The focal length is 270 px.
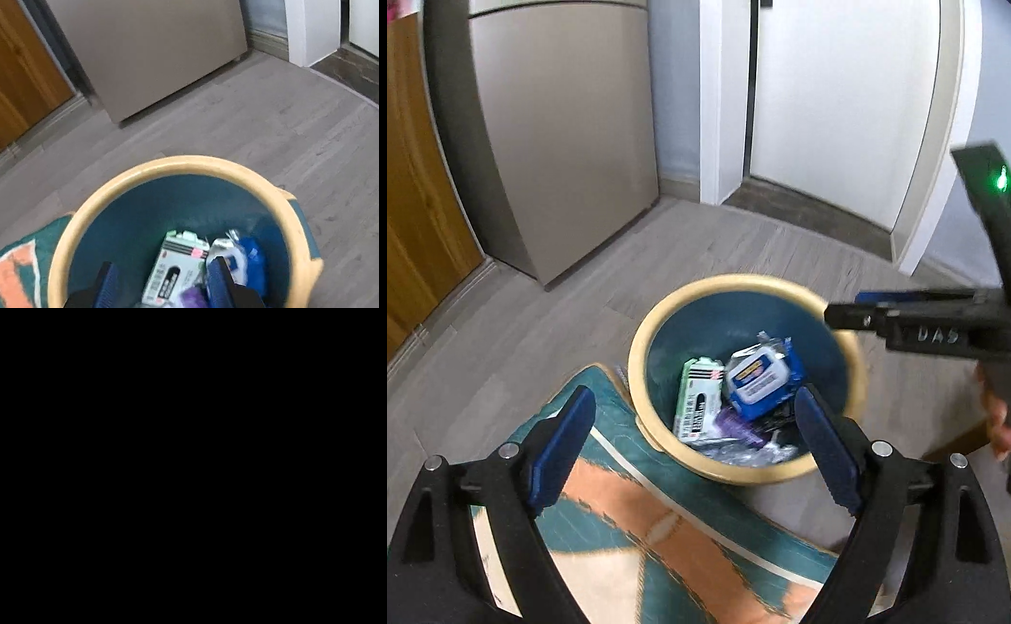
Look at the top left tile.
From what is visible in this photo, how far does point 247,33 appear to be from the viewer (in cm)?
97.0

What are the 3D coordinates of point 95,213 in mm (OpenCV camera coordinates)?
(-108, 66, 288)

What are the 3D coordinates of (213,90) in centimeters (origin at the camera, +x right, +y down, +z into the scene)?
(7.7, -20.9, 85.5)

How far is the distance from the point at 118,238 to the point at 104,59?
1.697ft

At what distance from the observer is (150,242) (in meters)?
0.371

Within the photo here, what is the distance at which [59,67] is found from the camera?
0.819 meters

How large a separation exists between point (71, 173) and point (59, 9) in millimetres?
473

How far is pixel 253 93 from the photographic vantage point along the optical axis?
801 millimetres

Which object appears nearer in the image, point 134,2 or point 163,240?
point 163,240

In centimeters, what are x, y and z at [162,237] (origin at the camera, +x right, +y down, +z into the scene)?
(-3.9, 12.2, 38.0)

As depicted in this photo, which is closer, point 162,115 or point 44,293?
point 44,293

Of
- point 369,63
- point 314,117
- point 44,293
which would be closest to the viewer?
point 44,293

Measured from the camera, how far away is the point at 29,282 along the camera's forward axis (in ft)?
0.855

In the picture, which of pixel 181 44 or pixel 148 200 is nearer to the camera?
pixel 148 200

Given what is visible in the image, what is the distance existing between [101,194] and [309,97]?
2.226ft

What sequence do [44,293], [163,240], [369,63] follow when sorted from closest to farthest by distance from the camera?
[44,293], [163,240], [369,63]

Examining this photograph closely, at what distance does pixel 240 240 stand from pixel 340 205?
0.326 m

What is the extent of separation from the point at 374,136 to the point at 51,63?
100.5cm

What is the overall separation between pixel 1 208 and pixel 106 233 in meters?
0.681

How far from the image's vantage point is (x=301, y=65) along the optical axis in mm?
865

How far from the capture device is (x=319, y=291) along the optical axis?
38.9cm

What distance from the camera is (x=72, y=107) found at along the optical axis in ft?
3.036

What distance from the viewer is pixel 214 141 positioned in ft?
2.280
